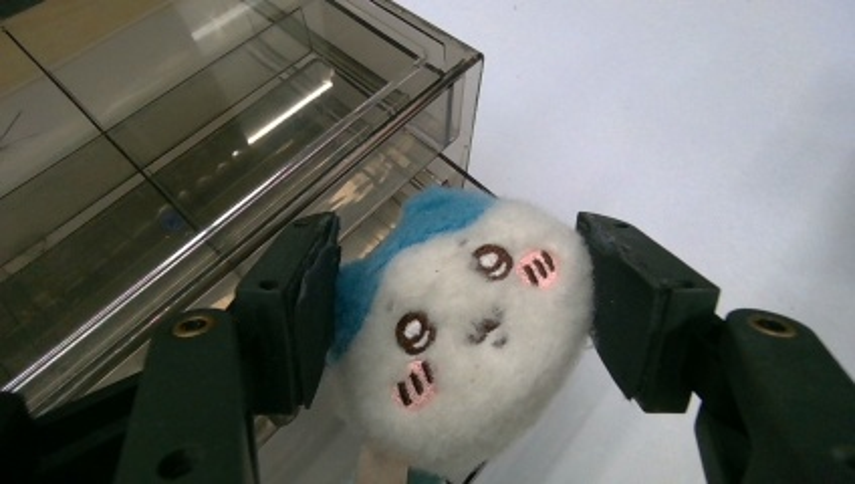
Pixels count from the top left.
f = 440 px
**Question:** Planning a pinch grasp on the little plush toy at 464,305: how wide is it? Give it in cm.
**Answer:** approximately 4.7 cm

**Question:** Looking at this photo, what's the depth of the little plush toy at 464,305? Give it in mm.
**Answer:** approximately 75 mm

